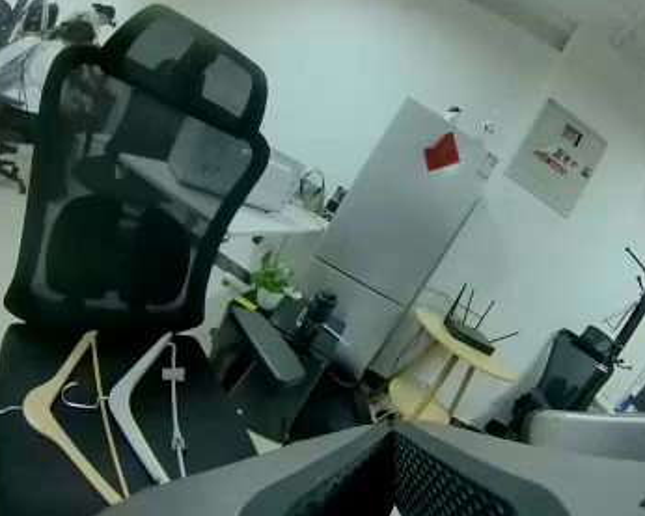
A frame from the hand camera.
<question>Looking at this photo, is the spot at pixel column 366, row 250 farther from the camera than the spot at pixel column 379, row 56?
[1] Yes
[2] No</question>
<answer>[2] No</answer>
<question>How much deeper does the spot at pixel column 548, row 325 sit in the image than the spot at pixel column 204, row 69?
[1] 0.46 m
[2] 0.82 m</question>
<answer>[2] 0.82 m</answer>
<question>Work out how far the spot at pixel column 584, row 60 is from the camera's viewpoint.
[1] 2.38 m
[2] 5.19 m
[3] 1.09 m</question>
<answer>[3] 1.09 m</answer>
<question>quick q: the spot at pixel column 425, row 265 under 0.7 m from the cam?
[1] Yes
[2] No</question>
<answer>[2] No</answer>
<question>Guess how far the spot at pixel column 493, row 62 is from the lens.
[1] 1.45 m
[2] 0.58 m
[3] 0.92 m
[4] 2.29 m</question>
<answer>[1] 1.45 m</answer>
